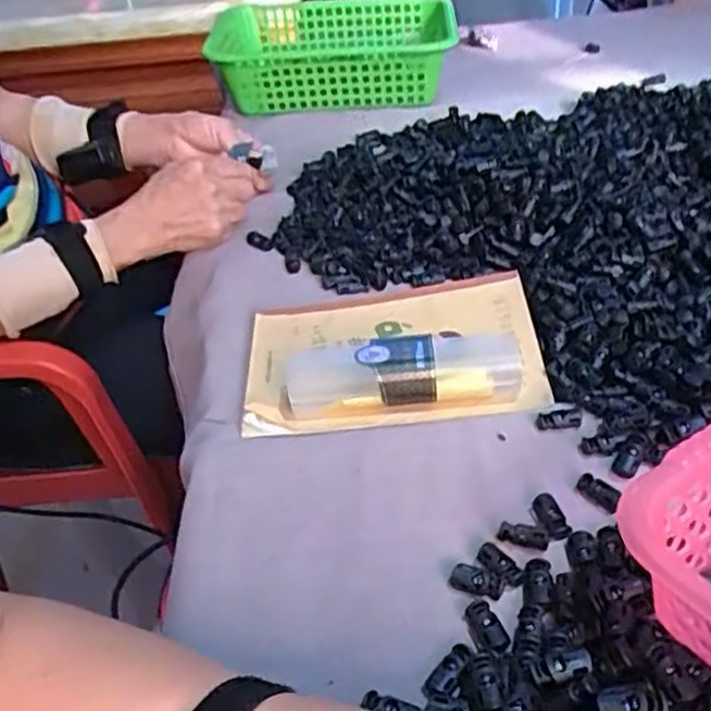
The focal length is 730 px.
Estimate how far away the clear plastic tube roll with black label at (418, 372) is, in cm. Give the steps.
Edge pixels: (283, 384), (523, 363)
True size ≈ 16.2 cm
Apparent size = √((523 - 283)² + (384 - 363)²) = 241 px
Depth = focal length · true size / apparent size = 730 · 16.2 / 241 = 49.1 cm
